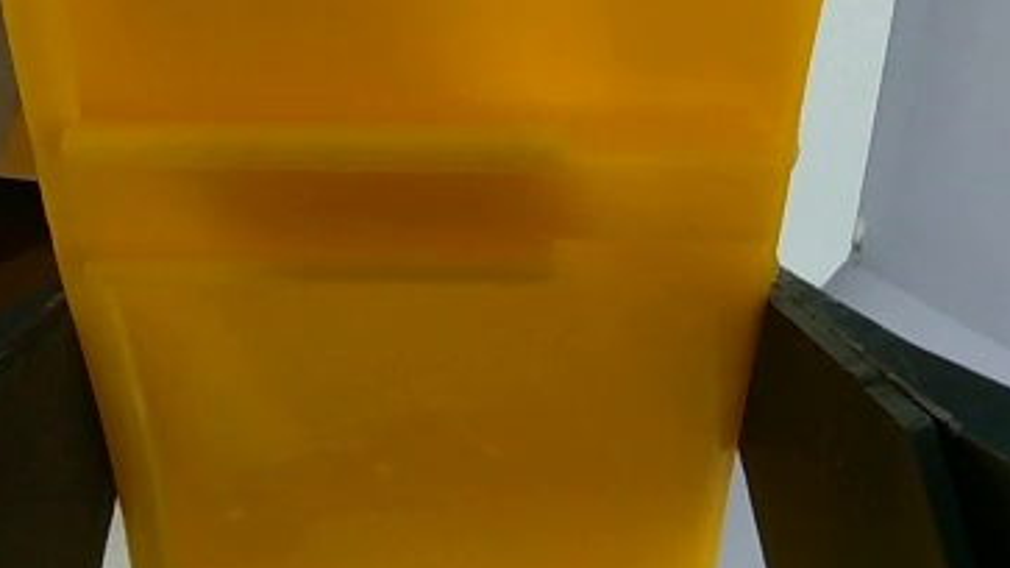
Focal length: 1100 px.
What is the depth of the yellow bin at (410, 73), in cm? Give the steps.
Actual size ~ 7.4 cm
Edge pixels: (54, 233), (780, 233)
Size in pixels = 780 - 54 = 726 px
Depth = focal length * actual size / size in pixels = 1100 * 7.4 / 726 = 11.2 cm
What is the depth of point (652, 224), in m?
0.111
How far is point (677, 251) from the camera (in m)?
0.113
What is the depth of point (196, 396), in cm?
11.9
